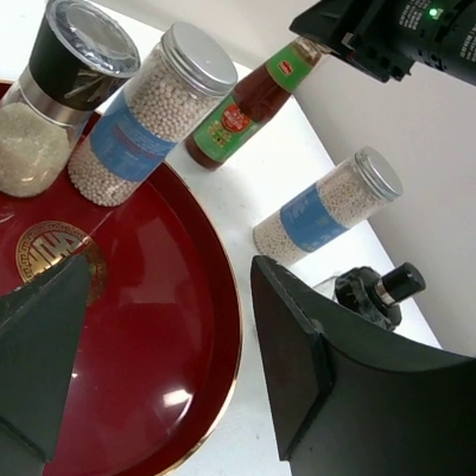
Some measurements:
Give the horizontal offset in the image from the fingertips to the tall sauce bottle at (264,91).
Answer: 8.6 centimetres right, roughly.
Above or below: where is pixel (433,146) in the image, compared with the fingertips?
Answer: In the image, pixel (433,146) is above the fingertips.
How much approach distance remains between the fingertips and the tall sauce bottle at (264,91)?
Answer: 30.3 centimetres from the fingertips.
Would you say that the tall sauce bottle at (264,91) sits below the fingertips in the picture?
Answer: No.
